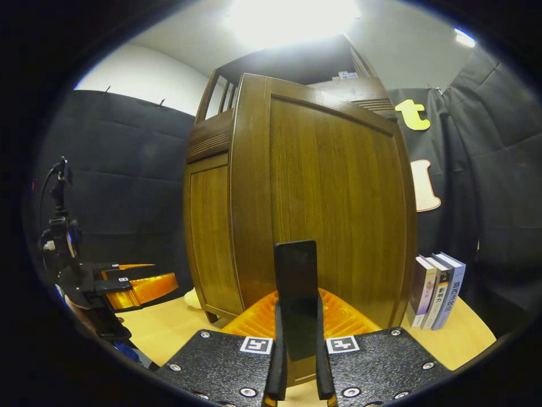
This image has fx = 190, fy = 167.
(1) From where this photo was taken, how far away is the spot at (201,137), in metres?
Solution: 0.471
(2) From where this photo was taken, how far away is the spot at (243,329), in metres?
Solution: 0.084
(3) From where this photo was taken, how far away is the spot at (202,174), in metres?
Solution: 0.451
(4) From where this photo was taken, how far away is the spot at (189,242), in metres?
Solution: 0.466
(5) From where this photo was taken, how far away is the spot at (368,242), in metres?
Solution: 0.206
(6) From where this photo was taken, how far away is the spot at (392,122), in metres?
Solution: 0.233
